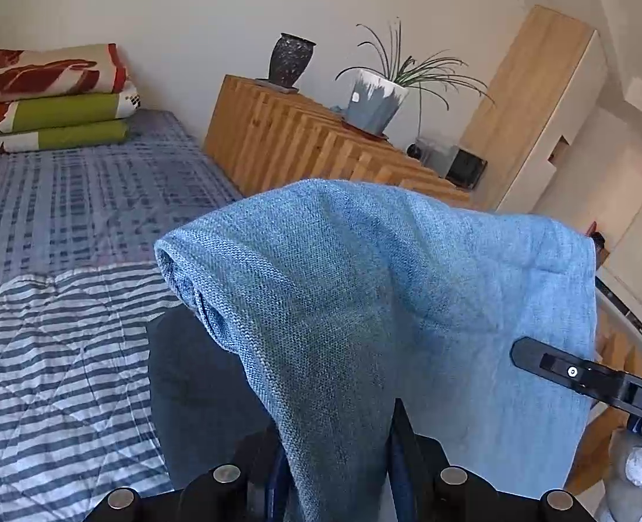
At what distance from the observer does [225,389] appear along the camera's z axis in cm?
33.1

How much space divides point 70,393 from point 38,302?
18.9 centimetres

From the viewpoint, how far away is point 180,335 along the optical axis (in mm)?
360

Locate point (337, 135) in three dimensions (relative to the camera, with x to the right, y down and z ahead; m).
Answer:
(0.037, -0.305, 0.826)

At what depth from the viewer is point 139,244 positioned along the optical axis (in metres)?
0.66

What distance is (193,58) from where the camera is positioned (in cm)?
130.2

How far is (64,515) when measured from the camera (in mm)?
234

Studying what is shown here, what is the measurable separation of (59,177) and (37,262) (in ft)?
1.25

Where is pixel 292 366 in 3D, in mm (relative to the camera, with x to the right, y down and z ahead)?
(-7, 26, 87)

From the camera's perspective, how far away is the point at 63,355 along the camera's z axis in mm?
396

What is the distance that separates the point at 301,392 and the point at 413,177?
28.00 inches

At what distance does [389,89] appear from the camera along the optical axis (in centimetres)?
86.4

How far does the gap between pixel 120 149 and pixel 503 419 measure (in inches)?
47.61

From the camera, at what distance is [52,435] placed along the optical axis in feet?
0.99

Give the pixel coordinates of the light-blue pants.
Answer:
(368, 291)

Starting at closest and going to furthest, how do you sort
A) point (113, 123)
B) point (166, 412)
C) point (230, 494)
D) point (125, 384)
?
point (230, 494)
point (166, 412)
point (125, 384)
point (113, 123)

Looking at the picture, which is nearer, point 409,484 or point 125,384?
point 409,484

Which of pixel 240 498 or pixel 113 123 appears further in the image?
pixel 113 123
